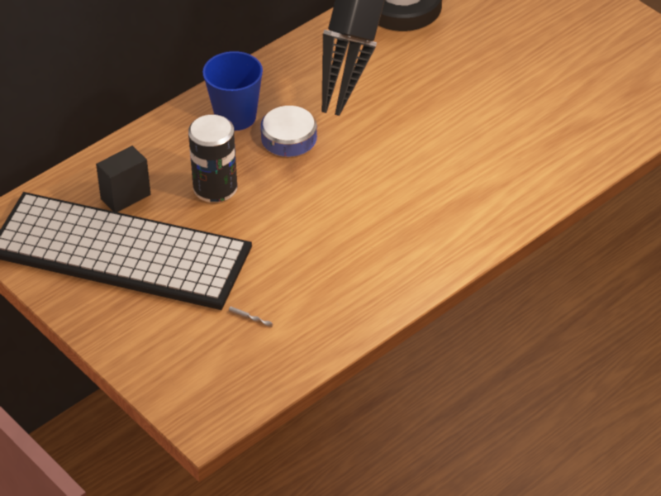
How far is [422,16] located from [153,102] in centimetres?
58.7

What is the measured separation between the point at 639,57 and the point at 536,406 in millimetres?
932

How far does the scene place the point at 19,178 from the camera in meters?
3.347

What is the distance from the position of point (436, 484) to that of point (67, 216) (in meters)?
1.122

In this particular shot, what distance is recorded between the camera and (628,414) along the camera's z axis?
3.784 metres

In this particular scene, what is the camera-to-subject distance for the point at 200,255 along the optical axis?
9.145ft

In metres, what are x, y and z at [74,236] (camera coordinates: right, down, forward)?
(-0.369, -0.017, 2.817)

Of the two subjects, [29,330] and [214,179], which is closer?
[214,179]

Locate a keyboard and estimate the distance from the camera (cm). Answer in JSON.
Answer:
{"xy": [122, 250], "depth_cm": 279.6}

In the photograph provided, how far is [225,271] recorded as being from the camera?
2.764 m

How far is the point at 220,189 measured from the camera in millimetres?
2862

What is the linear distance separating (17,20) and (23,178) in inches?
12.94

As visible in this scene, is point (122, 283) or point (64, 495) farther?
point (122, 283)

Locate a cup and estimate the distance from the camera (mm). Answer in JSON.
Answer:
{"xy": [234, 87], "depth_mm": 3015}

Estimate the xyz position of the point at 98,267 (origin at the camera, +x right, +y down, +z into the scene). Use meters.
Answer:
(-0.329, 0.028, 2.773)

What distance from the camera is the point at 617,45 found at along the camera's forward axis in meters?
3.122

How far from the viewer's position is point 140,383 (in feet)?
8.678

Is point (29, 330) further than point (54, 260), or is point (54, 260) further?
point (29, 330)

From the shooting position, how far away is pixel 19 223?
283.6 cm
